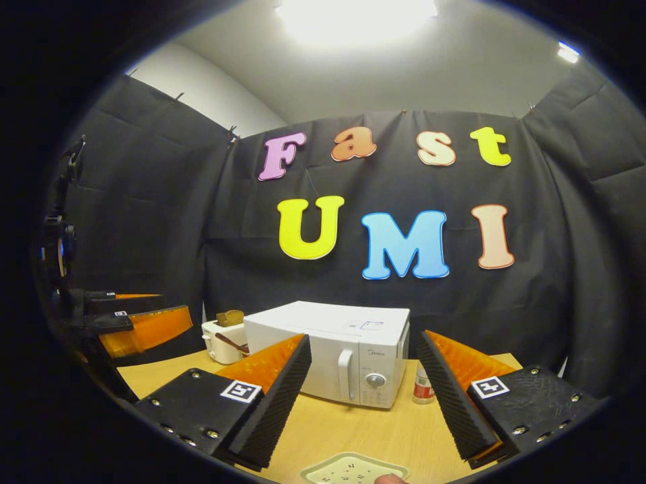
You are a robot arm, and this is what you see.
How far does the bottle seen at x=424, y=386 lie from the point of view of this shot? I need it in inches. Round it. Close to 13 in.
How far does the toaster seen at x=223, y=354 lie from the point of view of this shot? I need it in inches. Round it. Close to 23 in.
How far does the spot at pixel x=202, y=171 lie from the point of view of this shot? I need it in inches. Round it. Close to 41 in.
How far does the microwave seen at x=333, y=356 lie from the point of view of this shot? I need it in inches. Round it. Close to 16 in.
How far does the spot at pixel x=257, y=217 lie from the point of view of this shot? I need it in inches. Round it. Close to 41 in.
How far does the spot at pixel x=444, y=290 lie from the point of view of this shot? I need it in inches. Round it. Close to 28 in.
